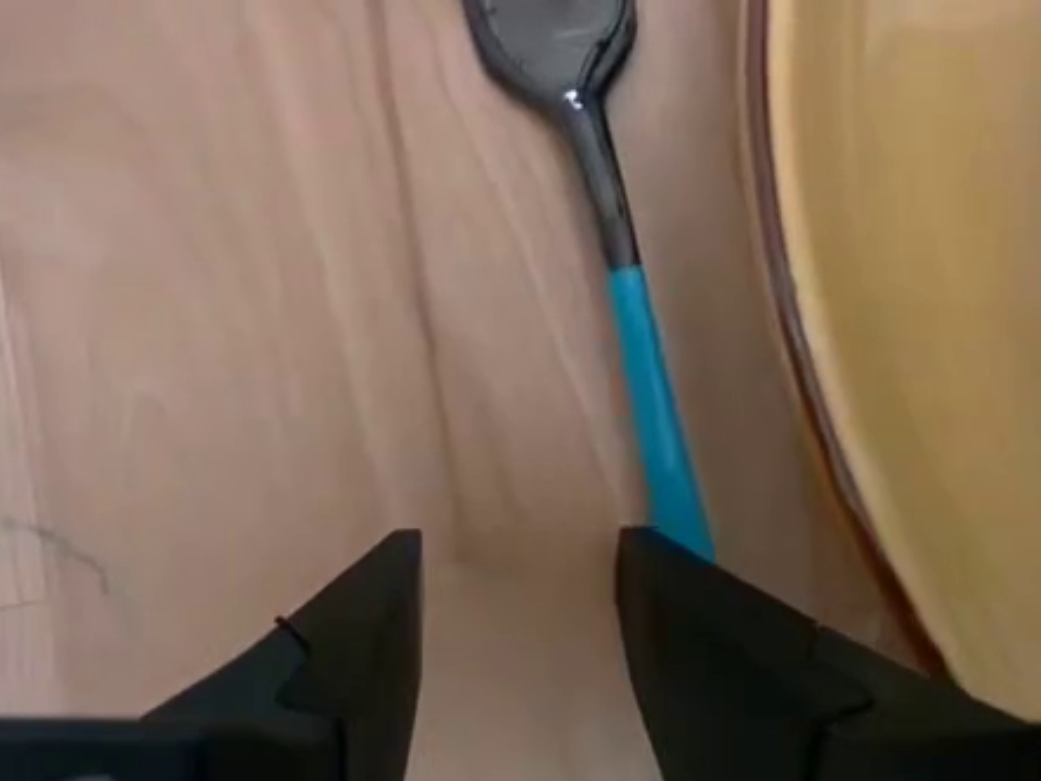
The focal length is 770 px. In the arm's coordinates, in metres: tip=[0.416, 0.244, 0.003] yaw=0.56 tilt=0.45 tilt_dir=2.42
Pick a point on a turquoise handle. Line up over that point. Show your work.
Turquoise handle: pixel (681, 520)
Spot straight below the gripper: (522, 553)
Offset right in the image ≈ 0.023 m
Offset up in the image ≈ 0.006 m
Image right, in the arm's axes = (cos(yaw), sin(yaw)) = (cos(0.56), sin(0.56)) = (0.847, 0.531)
Image up, in the arm's axes = (-sin(yaw), cos(yaw)) = (-0.531, 0.847)
Move = offset right · image right + offset up · image up = 0.023 · (0.847, 0.531) + 0.006 · (-0.531, 0.847) = (0.016, 0.017) m
Target = tip + move = (0.416, 0.244) + (0.016, 0.017) = (0.432, 0.261) m
Distance to move = √(0.016² + 0.017²) = 0.023 m
Lined up before the move (within 0.02 m)? 0.023 ≥ 0.02, so no
